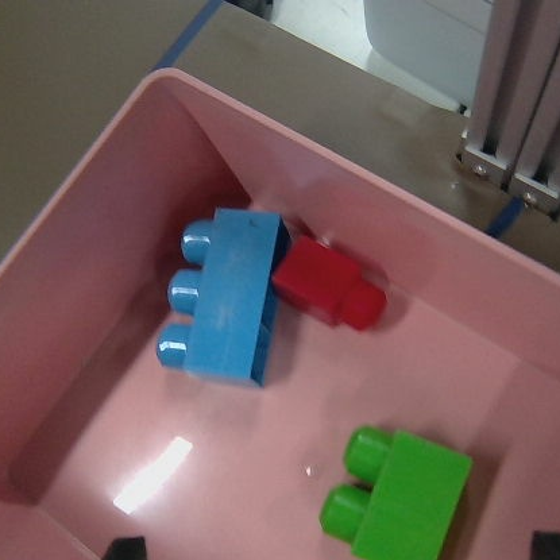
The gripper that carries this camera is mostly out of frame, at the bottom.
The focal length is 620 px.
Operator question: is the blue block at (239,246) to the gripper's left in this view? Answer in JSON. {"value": true}
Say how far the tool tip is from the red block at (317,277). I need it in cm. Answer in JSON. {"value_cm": 19}
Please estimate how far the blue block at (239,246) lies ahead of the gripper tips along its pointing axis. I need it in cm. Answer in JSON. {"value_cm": 19}
